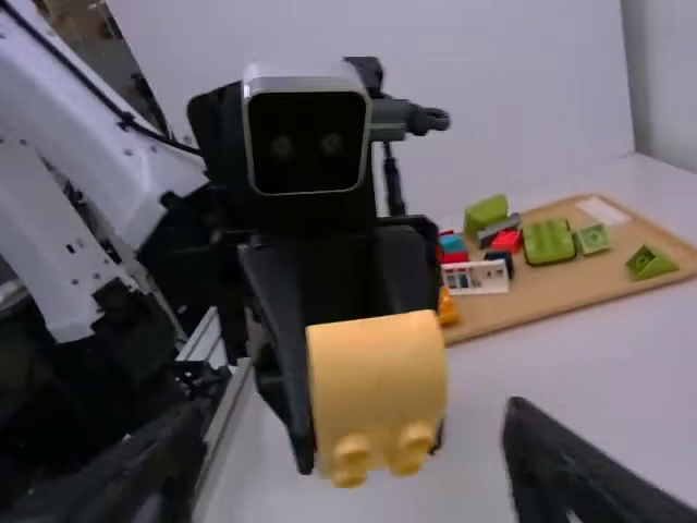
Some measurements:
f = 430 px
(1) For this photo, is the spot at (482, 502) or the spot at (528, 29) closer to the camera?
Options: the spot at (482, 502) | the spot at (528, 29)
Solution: the spot at (482, 502)
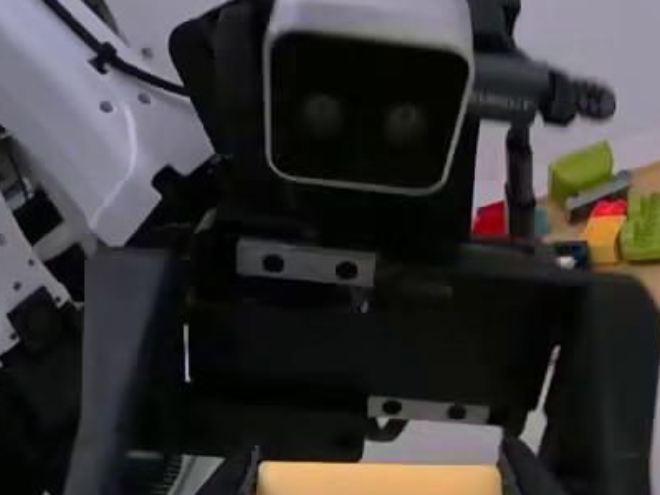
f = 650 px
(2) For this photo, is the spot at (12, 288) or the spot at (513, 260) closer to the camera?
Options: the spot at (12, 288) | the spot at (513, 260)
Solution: the spot at (513, 260)
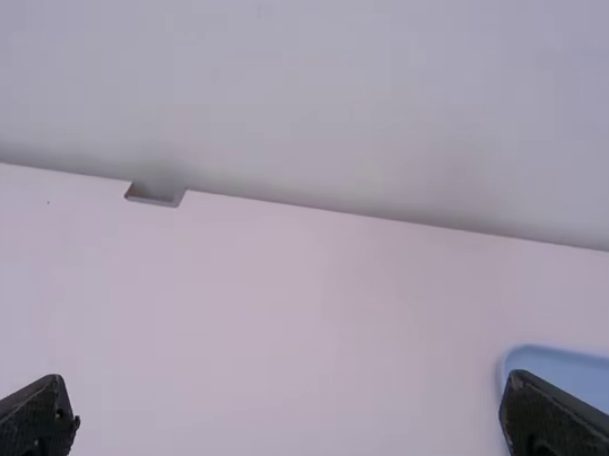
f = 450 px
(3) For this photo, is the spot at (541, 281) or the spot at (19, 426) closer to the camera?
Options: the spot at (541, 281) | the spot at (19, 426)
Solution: the spot at (19, 426)
